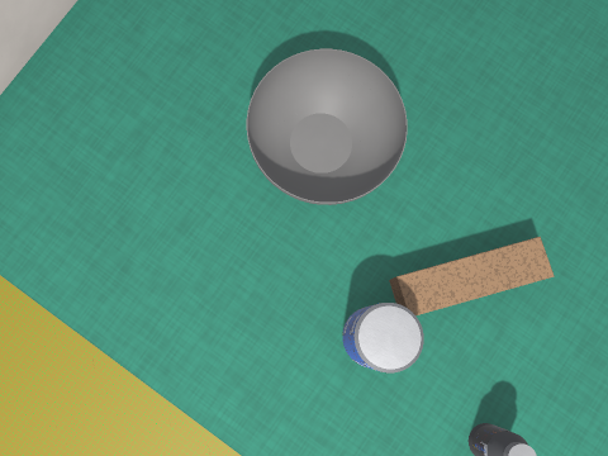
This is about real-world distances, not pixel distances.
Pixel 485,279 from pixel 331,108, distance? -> 0.28 metres
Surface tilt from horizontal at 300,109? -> 32°
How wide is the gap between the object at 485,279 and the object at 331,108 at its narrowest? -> 0.10 metres
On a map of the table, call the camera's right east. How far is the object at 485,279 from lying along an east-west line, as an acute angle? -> 16°
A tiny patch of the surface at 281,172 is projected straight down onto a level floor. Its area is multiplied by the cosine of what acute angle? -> 43°
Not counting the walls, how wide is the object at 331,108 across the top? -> 0.19 metres
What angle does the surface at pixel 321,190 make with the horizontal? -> 42°
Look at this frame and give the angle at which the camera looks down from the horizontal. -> 80°
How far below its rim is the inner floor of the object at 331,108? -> 0.07 metres
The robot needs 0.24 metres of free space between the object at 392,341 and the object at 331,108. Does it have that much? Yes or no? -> no
